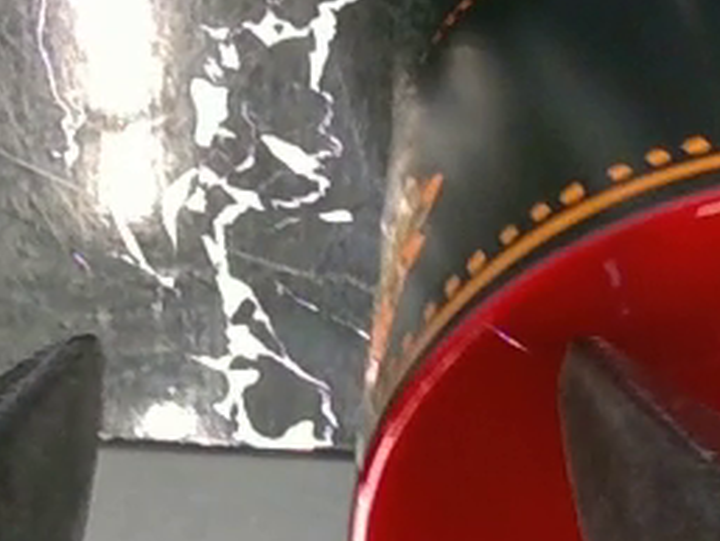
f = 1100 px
Query: Compute the depth of point x=320, y=477 in camera coordinates. (Unit: centimetres) Digits only.
Result: 27.4
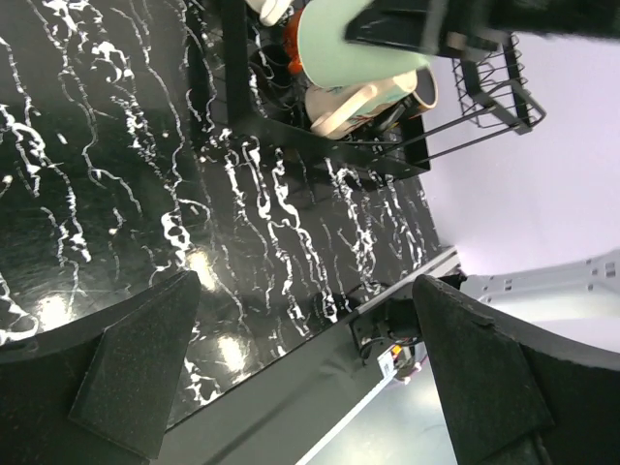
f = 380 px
Query: Compute the depth of point x=114, y=59 in camera coordinates. (Unit: centimetres) Digits only.
Result: 39.8
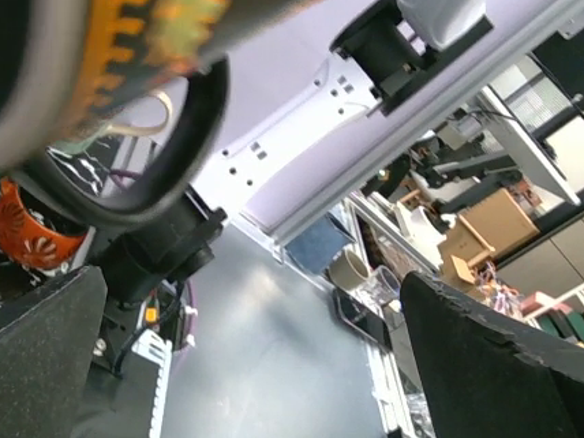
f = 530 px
Query: Compute the depth of point x=573, y=307 in camera coordinates. (Unit: centimetres) Digits only.
Result: 241.7
